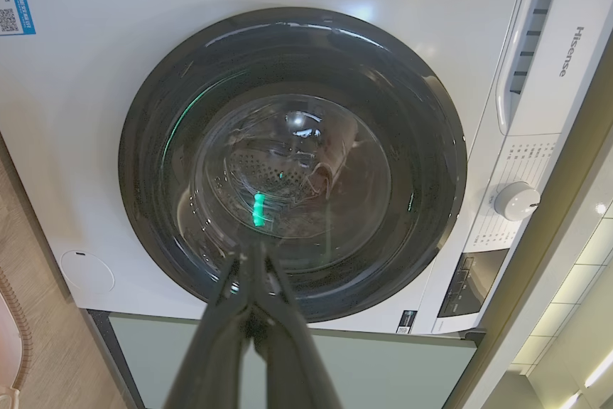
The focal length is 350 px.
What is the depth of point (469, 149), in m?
0.459
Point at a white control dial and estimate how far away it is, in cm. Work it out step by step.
Pixel: (515, 200)
Edges: (504, 217), (528, 184)
Apparent size = √((528 - 504)² + (217 - 184)²) = 41 px
Physical size ≈ 5.6 cm
Depth = focal length × physical size / apparent size = 350 × 5.6 / 41 = 47.8 cm
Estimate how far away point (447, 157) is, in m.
0.436
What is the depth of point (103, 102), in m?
0.479
